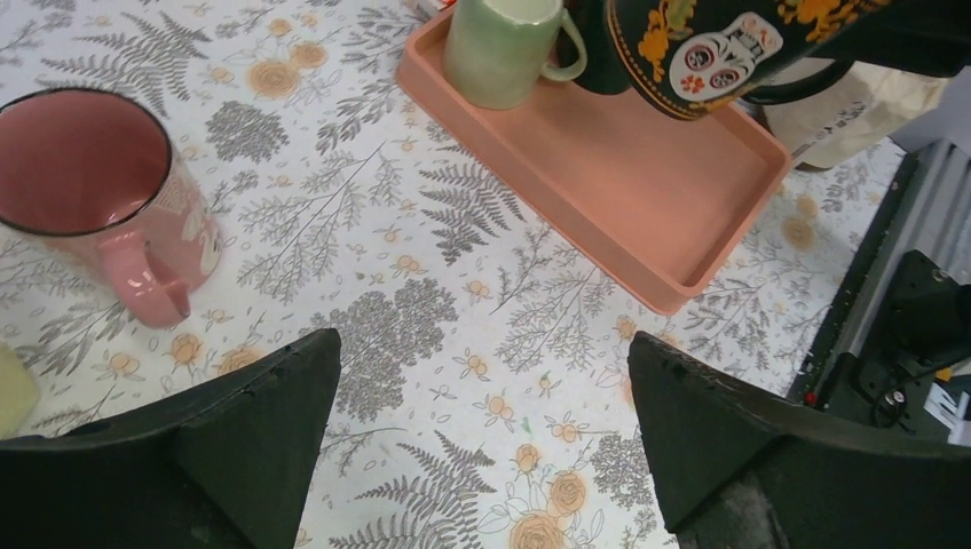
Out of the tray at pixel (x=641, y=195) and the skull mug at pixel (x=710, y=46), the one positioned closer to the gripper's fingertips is the skull mug.
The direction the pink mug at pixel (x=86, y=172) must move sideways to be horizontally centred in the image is right.
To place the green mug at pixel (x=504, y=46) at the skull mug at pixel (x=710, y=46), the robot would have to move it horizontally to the right in the image.
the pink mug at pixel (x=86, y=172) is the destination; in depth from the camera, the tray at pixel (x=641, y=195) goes closer
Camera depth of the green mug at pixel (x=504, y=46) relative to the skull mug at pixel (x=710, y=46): farther.
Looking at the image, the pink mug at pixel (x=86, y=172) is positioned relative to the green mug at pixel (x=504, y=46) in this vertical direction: down.
